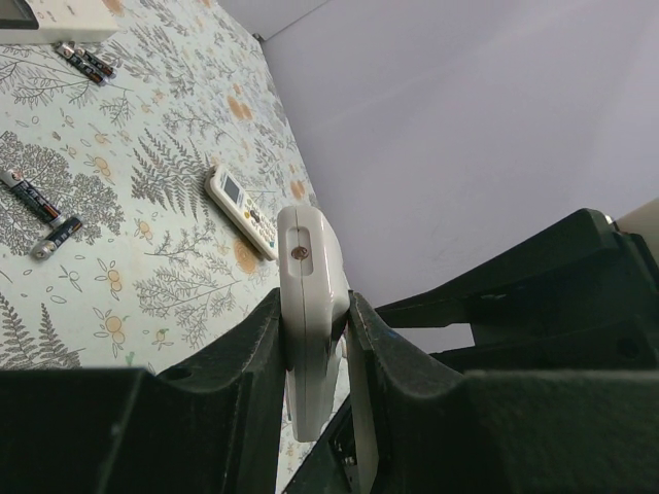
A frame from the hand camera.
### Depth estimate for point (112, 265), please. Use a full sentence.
In this image, the depth of point (112, 265) is roughly 11.6 inches.

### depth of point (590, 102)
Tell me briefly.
By my estimate, point (590, 102) is 28.4 inches from the camera.

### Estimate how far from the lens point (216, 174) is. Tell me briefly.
The camera depth at point (216, 174) is 17.4 inches.

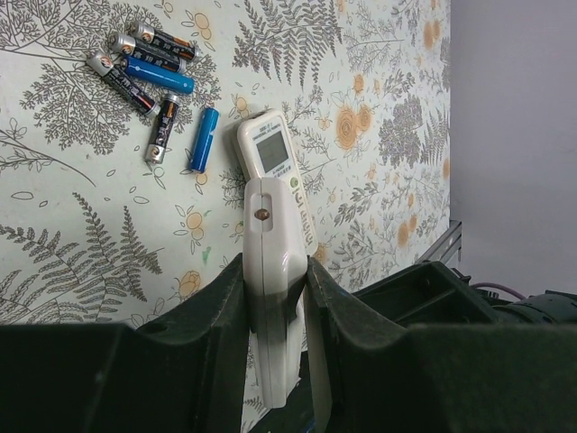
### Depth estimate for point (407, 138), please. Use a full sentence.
In this image, the depth of point (407, 138) is roughly 19.9 inches.

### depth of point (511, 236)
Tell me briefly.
By my estimate, point (511, 236) is 27.4 inches from the camera.

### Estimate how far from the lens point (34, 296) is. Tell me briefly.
The camera depth at point (34, 296) is 6.9 inches.

